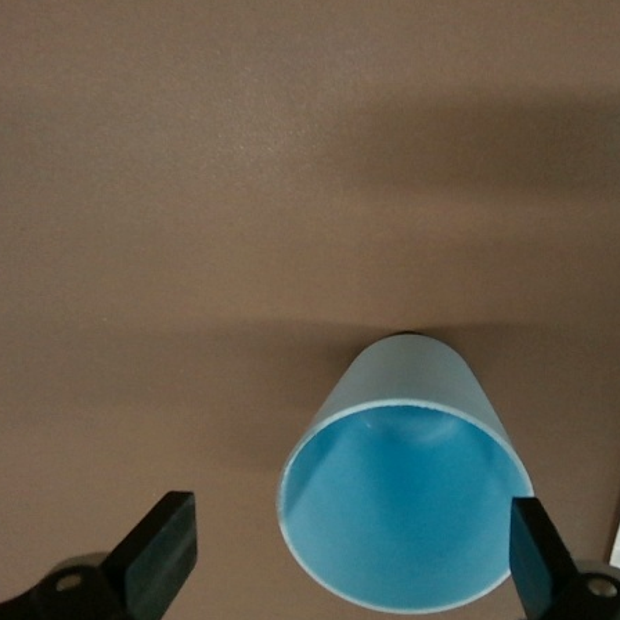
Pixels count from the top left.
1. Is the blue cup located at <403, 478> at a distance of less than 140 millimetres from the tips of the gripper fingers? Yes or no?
Yes.
